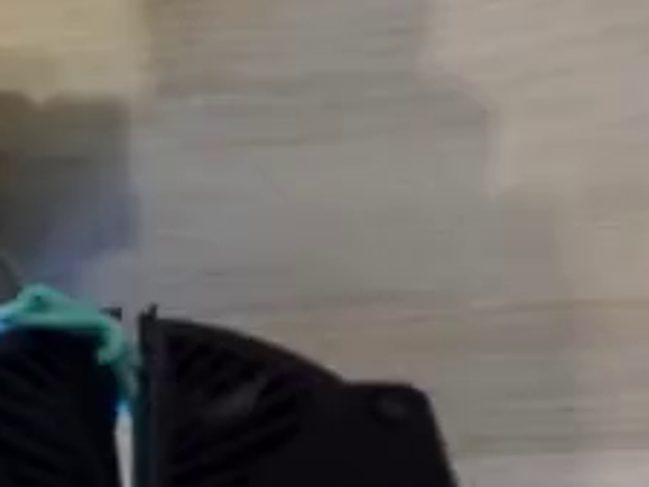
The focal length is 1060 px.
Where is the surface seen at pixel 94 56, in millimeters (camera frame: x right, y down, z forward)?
(-55, -45, 248)

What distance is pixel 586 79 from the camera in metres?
0.273

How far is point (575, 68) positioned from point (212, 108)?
8.8 centimetres

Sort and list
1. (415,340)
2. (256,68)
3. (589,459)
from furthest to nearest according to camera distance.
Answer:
(589,459), (415,340), (256,68)

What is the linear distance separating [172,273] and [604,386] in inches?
4.81

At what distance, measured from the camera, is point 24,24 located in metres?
0.242

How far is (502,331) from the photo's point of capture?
0.966ft

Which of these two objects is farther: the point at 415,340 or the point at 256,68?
the point at 415,340

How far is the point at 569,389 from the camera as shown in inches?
12.01

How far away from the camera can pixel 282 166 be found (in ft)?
0.875

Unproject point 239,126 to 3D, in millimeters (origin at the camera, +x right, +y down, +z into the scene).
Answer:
(-21, -29, 261)

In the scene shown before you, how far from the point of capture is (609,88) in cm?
27.5

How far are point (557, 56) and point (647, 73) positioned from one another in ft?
0.075

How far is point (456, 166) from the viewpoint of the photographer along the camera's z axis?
0.275 meters

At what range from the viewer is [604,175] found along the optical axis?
283mm

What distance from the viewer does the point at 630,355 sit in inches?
11.97

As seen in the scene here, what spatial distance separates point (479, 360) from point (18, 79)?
0.468 ft

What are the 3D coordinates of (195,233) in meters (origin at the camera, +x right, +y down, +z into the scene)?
(-0.033, -0.003, 0.269)

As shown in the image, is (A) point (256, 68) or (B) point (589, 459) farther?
(B) point (589, 459)

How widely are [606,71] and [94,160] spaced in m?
0.126

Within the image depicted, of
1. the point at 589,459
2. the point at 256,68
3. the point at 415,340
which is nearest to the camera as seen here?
the point at 256,68
